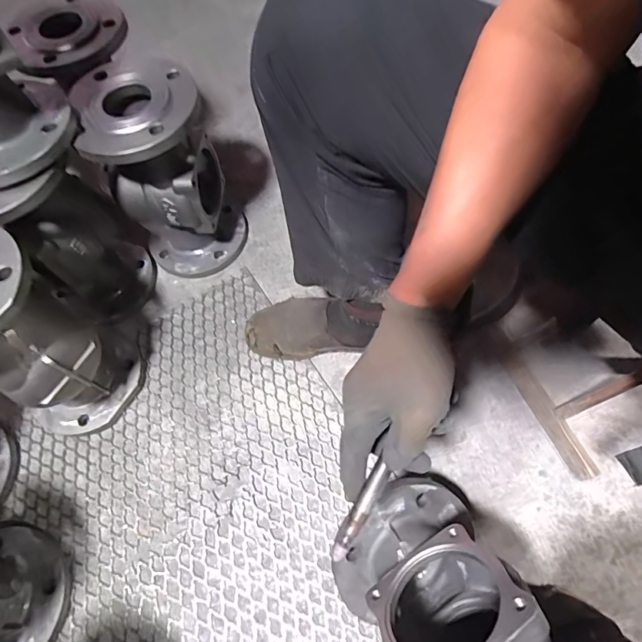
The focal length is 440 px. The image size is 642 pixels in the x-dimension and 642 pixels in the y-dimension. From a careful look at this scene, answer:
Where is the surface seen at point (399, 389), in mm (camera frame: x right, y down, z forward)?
(57, 50, 316)

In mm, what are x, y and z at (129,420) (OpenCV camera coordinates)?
(-299, 156, 681)

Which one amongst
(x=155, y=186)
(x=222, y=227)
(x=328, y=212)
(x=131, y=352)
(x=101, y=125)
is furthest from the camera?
(x=222, y=227)

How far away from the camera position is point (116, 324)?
73.6 centimetres

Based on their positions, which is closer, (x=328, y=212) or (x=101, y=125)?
(x=328, y=212)

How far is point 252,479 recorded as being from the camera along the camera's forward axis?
633 millimetres

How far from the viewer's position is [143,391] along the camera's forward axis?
0.701 m

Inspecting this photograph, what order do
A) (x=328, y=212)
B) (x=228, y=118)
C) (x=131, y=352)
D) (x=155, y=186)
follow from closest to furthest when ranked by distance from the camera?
(x=328, y=212), (x=155, y=186), (x=131, y=352), (x=228, y=118)

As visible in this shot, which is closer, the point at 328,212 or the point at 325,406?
the point at 328,212

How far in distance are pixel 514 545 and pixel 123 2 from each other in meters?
1.253

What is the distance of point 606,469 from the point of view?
62.2 centimetres

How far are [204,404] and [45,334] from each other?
0.253 metres

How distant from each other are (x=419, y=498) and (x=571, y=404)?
0.274 metres

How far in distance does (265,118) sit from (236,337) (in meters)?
0.407

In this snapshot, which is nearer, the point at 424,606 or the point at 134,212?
the point at 424,606

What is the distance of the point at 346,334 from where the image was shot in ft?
2.080

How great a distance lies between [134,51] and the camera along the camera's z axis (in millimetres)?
1008

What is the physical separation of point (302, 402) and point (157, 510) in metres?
0.256

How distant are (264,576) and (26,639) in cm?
29.2

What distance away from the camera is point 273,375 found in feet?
2.314

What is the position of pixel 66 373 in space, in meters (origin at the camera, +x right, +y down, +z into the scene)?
(-0.315, 0.065, 0.540)

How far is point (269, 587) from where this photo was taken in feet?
1.889

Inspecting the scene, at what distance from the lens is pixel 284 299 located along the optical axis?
76.6 centimetres
